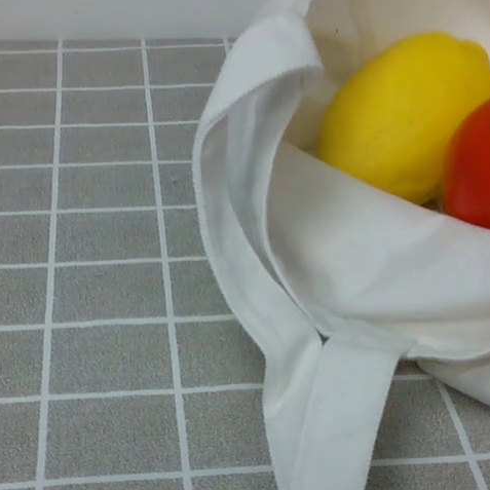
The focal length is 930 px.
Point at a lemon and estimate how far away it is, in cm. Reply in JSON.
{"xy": [401, 105], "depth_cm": 36.6}
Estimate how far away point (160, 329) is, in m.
0.350
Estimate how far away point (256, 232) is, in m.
0.306
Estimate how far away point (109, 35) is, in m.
0.537
